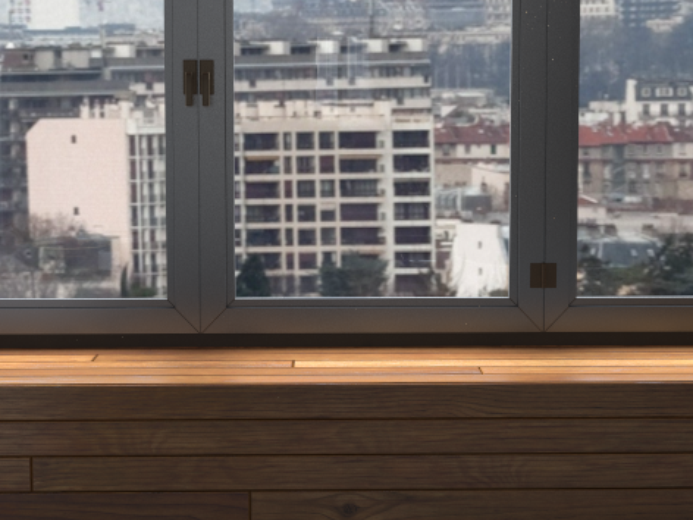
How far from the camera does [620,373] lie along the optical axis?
10.9 feet

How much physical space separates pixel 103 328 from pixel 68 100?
0.64m

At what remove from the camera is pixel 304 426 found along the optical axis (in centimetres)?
323

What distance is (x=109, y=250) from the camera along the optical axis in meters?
3.64

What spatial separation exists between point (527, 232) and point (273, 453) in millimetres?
964

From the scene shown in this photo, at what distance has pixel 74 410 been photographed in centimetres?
321

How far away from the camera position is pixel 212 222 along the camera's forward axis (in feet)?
11.9

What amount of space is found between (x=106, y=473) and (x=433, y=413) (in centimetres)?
82

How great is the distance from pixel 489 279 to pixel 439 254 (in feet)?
0.52

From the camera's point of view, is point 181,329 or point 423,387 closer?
point 423,387

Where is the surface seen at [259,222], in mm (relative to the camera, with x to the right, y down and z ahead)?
(-244, -105, 3636)

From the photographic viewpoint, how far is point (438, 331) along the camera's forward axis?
3.67 meters

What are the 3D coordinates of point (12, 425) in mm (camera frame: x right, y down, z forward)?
(-816, 402, 3216)

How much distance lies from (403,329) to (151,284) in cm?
71

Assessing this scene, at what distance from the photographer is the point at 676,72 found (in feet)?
11.8

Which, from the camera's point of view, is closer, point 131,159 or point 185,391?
point 185,391

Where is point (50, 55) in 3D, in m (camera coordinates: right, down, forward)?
(-0.82, -0.56, 3.57)

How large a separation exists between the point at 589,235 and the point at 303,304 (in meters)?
0.83

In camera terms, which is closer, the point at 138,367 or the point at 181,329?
the point at 138,367

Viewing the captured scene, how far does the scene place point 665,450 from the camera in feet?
10.7

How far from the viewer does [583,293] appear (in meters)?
3.68
